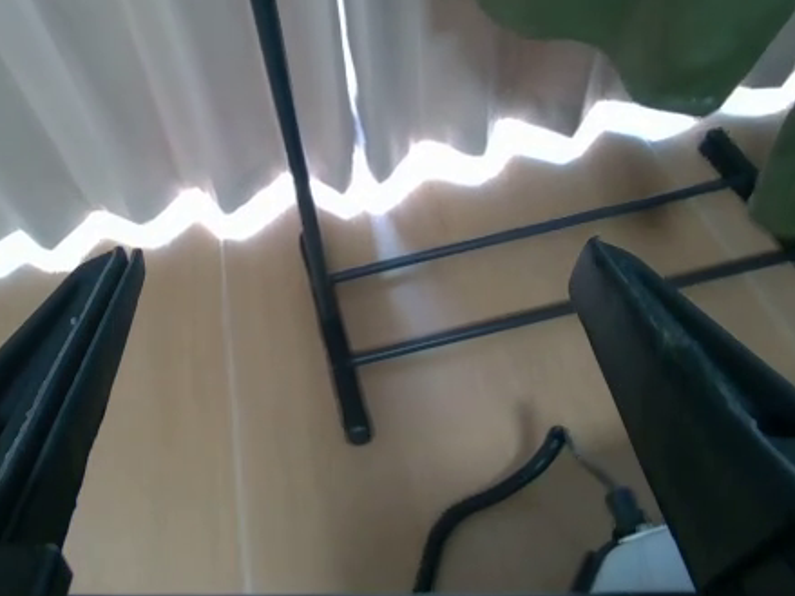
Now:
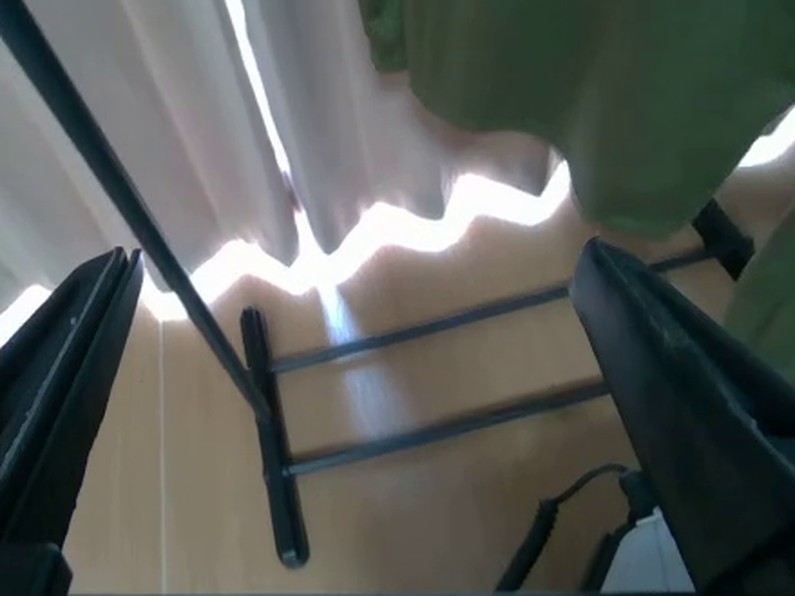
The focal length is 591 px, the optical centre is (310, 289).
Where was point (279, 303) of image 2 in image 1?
[332, 226]
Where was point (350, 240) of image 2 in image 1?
[400, 170]
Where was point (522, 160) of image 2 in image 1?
[559, 101]
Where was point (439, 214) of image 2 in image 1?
[480, 152]
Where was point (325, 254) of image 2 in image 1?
[376, 182]
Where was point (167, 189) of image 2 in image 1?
[243, 108]
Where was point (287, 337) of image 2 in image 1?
[340, 254]
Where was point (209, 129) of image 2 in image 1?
[292, 46]
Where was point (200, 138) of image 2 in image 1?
hidden
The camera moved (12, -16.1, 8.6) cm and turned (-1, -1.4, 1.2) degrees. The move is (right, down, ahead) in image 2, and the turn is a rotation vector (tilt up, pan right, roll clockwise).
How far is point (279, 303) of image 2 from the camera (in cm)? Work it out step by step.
Match in image 1: (332, 226)
Lens distortion: small
Without the rotation = (332, 226) rotated by (1, 1.4, -1.2) degrees = (345, 215)
Parallax in y = 215 - 303 = -88 px
Pixels from centre = 215 - 289 = -74 px
Depth = (focal length · move down - pixels from centre · move ahead) / parallax = (591 · (-16.1) - (-74) · 8.6) / (-88) = (-9515.1 - (-636.4)) / (-88) = -8878.7 / (-88) = 100.9 cm
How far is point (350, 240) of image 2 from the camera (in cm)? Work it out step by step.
Match in image 1: (400, 170)
Lens distortion: small
Without the rotation = (400, 170) rotated by (1, 1.4, -1.2) degrees = (413, 157)
Parallax in y = 157 - 240 = -83 px
Pixels from centre = 157 - 289 = -132 px
Depth = (focal length · move down - pixels from centre · move ahead) / parallax = (591 · (-16.1) - (-132) · 8.6) / (-83) = (-9515.1 - (-1135.2)) / (-83) = -8379.9 / (-83) = 101.0 cm
